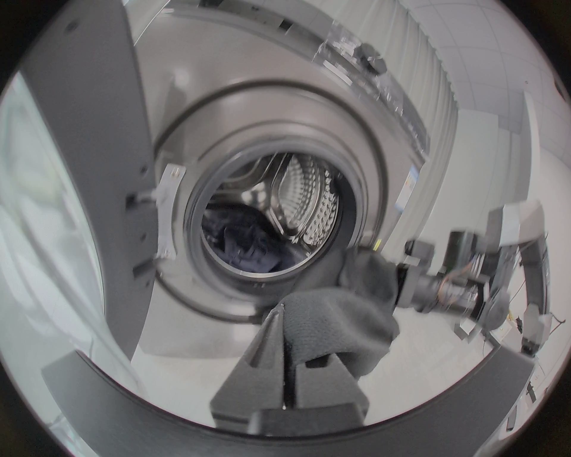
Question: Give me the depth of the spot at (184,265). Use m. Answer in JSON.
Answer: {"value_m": 0.207}

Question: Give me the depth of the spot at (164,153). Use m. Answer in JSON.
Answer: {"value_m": 0.137}

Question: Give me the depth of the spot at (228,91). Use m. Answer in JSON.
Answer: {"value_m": 0.130}

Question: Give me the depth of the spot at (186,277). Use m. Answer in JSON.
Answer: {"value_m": 0.217}

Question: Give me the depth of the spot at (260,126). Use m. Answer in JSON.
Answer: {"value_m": 0.165}

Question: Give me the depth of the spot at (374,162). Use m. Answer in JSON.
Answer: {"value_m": 0.248}

